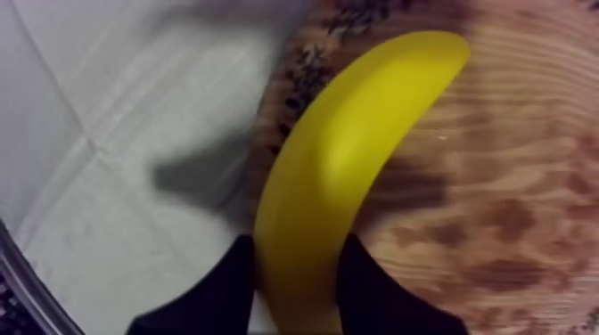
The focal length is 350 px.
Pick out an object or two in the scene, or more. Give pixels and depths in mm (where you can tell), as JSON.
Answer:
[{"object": "banana", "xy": [356, 134]}, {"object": "wooden board", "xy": [499, 178], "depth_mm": 175}]

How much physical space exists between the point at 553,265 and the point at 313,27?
211 millimetres

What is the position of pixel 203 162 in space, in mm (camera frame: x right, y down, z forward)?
(-58, -4, 183)

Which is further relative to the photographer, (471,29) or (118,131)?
(118,131)

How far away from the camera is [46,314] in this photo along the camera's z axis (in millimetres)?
221

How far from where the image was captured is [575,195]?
17.3 cm

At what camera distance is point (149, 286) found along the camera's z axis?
0.666 ft

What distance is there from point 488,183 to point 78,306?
0.303 metres

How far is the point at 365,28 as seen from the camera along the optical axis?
159 millimetres

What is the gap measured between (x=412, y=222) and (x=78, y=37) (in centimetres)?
23.2

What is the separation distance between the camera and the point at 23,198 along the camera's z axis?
0.199 meters

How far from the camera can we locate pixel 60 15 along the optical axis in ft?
0.557

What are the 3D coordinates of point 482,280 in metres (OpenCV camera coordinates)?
(0.107, 0.069, 0.187)

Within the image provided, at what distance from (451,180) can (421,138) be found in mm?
29

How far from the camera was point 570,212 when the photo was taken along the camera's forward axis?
0.175 meters

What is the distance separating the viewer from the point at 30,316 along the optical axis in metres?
0.224

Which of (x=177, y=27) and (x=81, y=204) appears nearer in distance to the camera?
(x=177, y=27)

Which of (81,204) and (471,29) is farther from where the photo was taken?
(81,204)
